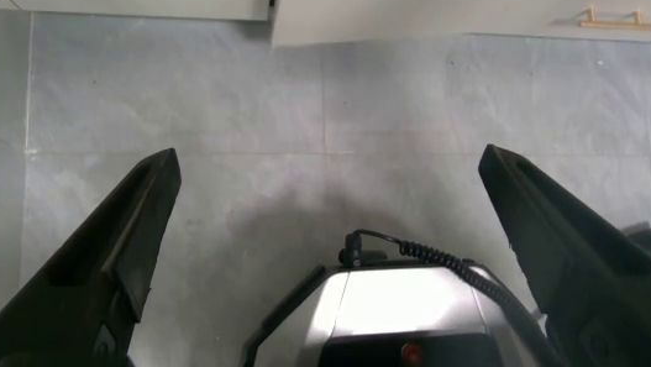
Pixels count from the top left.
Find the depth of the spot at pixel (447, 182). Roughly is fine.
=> 88 cm
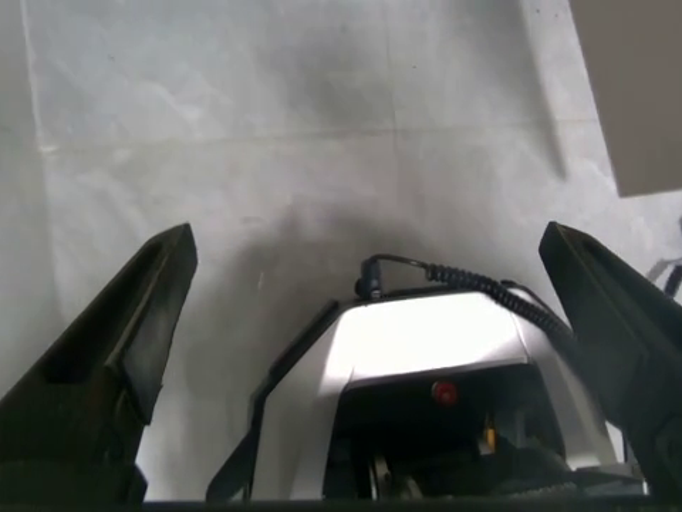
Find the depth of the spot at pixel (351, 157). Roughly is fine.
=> 80 cm
